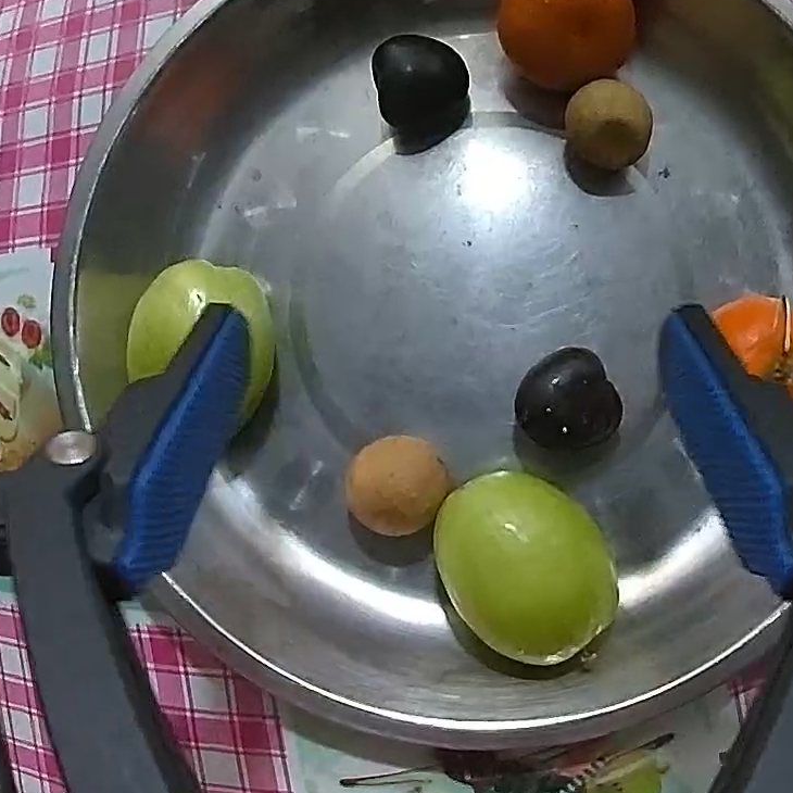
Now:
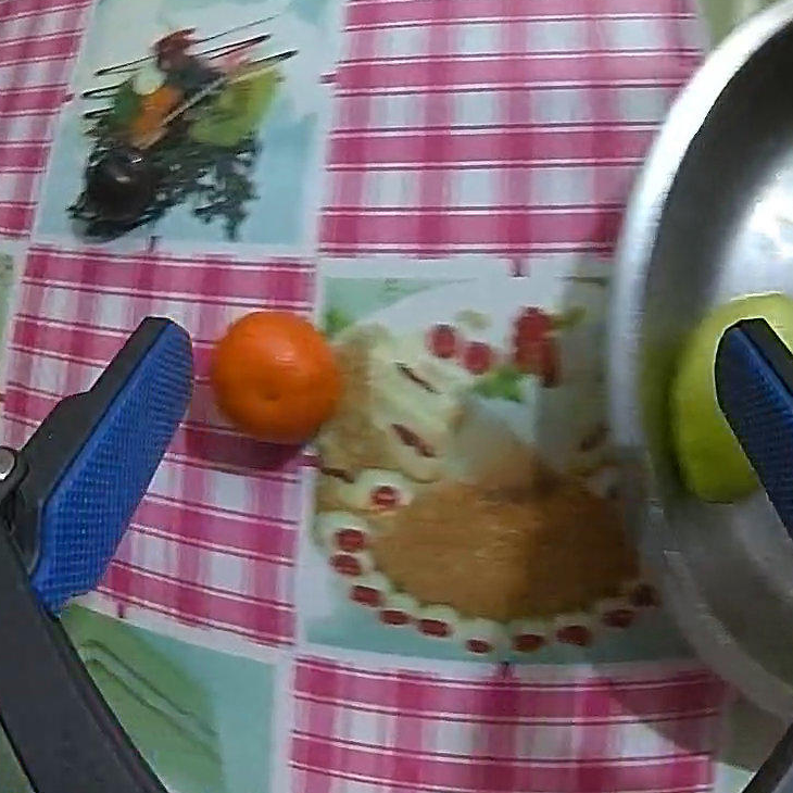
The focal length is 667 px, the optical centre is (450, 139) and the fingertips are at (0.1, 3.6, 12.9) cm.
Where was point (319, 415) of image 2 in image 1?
out of view
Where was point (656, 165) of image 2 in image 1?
[97, 153]
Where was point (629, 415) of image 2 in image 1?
[73, 382]
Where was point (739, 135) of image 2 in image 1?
[209, 109]
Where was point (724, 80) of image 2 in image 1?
[160, 63]
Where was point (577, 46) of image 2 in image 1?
[114, 52]
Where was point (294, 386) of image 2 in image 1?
out of view
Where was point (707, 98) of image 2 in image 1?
[142, 83]
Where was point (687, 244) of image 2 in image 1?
[143, 224]
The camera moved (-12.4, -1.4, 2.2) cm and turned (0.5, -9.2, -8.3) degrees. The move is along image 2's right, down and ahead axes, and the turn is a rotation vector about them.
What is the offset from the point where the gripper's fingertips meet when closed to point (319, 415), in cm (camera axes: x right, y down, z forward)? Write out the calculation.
Same point in image 1: out of view, so can't triangulate
Estimated depth ≈ 16.3 cm
Right of the camera ≈ -3.4 cm
Down from the camera ≈ 7.3 cm
From the fingertips = (right, down, depth) − fingertips = (-3.4, 7.3, 16.3) − (0.1, 3.6, 12.9) = (-3.5, 3.7, 3.4) cm
Would closing now pinch that exact spot? no
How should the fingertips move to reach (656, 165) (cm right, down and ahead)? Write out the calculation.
Same point in image 1: (97, 153)
Lens distortion: too large to triangulate
Estimated depth ≈ 16.4 cm
Right of the camera = (x − centre x) × depth ÷ focal length = (656 − 450) × 16.4 ÷ 667 = 5.1 cm
Down from the camera = (y − centre y) × depth ÷ focal length = (165 − 139) × 16.4 ÷ 667 = 0.6 cm
From the fingertips = (right, down, depth) − fingertips = (5.1, 0.6, 16.4) − (0.1, 3.6, 12.9) = (5.0, -3.0, 3.5) cm
Would closing now pinch that exact spot? no
